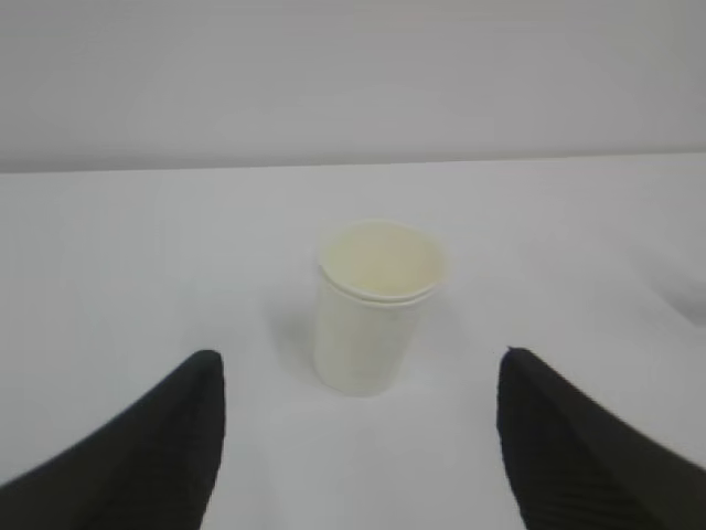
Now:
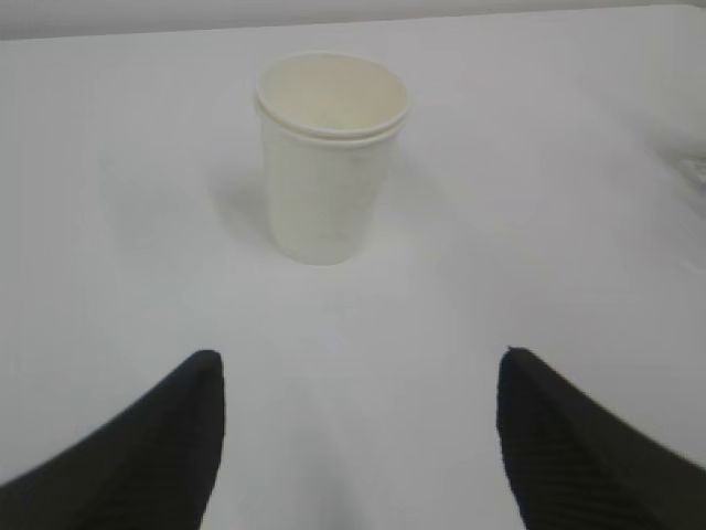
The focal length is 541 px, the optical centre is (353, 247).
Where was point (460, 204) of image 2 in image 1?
[485, 348]
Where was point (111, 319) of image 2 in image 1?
hidden
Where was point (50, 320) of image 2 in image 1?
hidden
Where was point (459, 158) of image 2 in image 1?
[486, 301]
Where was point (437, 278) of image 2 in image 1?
[461, 421]
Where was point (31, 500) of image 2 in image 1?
on the gripper
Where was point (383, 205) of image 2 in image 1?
[415, 344]
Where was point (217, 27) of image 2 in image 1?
[279, 163]
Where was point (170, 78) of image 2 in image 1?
[237, 212]
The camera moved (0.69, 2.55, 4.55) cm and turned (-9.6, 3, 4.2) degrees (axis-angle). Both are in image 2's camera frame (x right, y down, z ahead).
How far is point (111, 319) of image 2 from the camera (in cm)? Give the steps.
Match in image 1: hidden, so can't triangulate
Depth: about 23.6 cm
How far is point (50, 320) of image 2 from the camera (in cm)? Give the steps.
Match in image 1: hidden, so can't triangulate
Depth: about 23.1 cm
